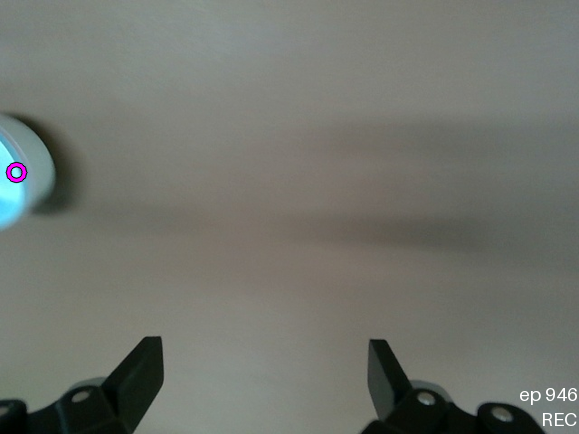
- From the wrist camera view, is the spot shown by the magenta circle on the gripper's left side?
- Yes
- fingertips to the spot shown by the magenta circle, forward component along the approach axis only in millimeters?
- 200 millimetres
